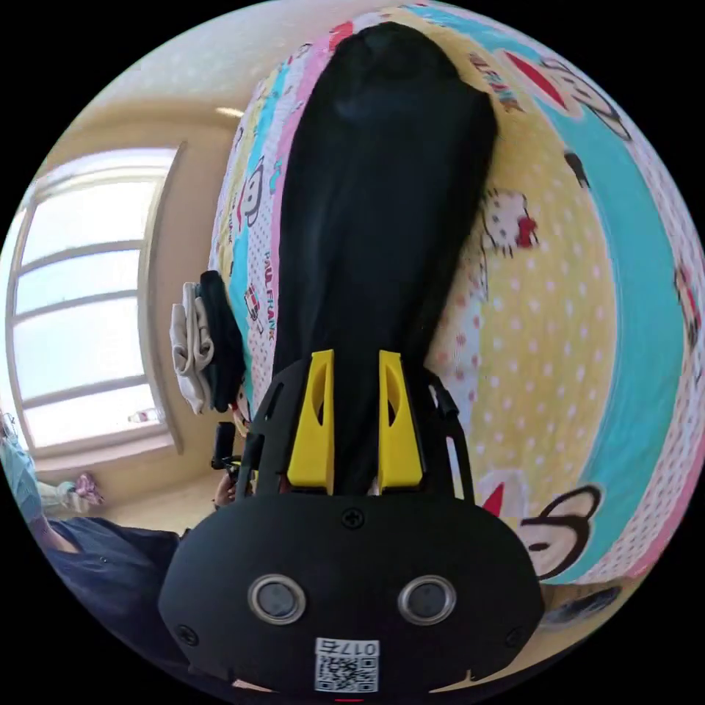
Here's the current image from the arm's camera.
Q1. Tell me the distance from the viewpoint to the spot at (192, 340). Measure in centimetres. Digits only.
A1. 32.5

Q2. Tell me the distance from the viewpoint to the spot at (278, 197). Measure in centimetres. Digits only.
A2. 23.5

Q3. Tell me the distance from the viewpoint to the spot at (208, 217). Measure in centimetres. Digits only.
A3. 65.1

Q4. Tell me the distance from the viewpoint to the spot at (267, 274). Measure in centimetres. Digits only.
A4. 27.2

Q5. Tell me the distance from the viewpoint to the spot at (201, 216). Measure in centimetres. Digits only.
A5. 62.9

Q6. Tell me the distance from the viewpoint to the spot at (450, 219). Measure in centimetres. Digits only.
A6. 9.6

